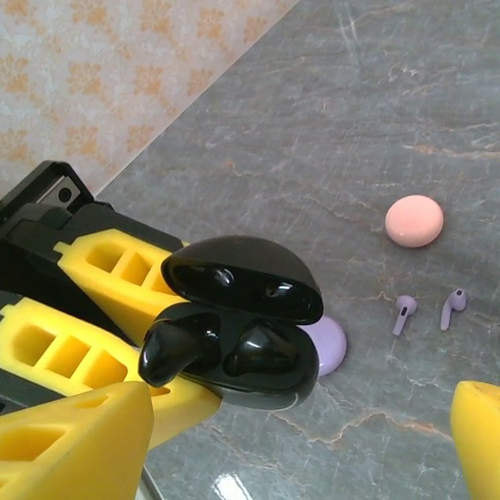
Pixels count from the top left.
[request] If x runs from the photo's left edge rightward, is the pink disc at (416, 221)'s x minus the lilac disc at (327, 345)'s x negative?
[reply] No
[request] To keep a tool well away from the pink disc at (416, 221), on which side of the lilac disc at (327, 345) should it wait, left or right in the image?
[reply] Left
